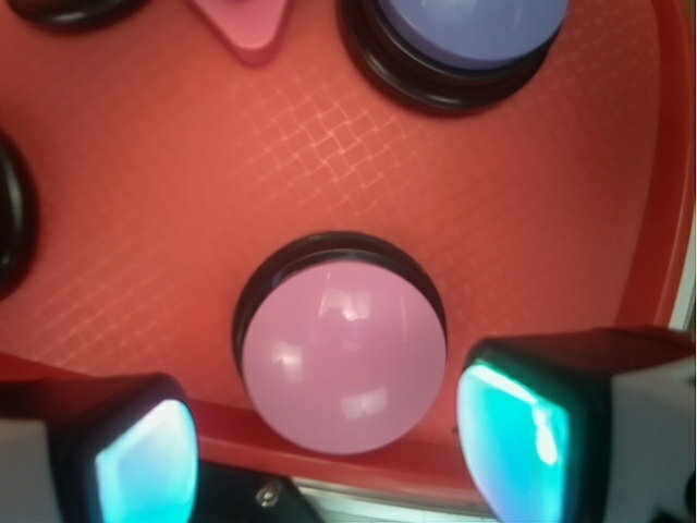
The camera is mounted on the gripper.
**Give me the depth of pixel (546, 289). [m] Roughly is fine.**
0.16

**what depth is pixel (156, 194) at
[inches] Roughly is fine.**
6

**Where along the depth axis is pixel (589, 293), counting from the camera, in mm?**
165

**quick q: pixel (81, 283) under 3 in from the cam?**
no

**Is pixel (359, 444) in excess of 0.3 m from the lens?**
no

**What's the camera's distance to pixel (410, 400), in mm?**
127

